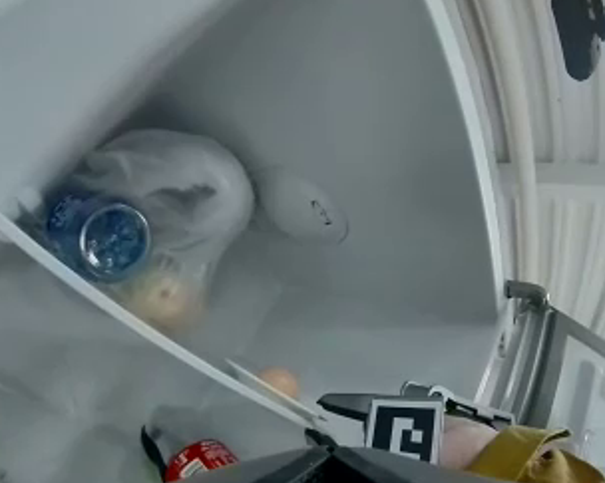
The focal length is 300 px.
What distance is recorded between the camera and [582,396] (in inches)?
8.49

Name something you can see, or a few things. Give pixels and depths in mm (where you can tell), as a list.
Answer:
- blue-capped bottle (108, 237): 218 mm
- white bag (168, 193): 281 mm
- egg (279, 384)

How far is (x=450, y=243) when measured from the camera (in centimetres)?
27.1

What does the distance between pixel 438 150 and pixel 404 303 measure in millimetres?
243

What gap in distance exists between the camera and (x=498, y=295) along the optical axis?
0.292 metres

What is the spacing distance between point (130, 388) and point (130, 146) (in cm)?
35.8

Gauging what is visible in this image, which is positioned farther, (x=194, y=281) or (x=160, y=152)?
(x=194, y=281)

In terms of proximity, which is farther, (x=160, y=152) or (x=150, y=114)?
(x=150, y=114)

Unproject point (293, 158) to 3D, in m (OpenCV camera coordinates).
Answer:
(-0.009, -0.083, 0.301)

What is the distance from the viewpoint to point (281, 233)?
1.399 ft

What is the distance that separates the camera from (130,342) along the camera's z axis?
1.358 ft

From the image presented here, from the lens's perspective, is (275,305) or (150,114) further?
(275,305)

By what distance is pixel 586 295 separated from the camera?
1749 millimetres

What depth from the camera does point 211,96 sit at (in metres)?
0.284

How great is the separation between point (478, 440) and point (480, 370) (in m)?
0.171

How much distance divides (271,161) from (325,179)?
2.50 inches

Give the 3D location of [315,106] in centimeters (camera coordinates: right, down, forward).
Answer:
(0.9, -11.0, 24.1)

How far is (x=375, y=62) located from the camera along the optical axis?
7.48 inches
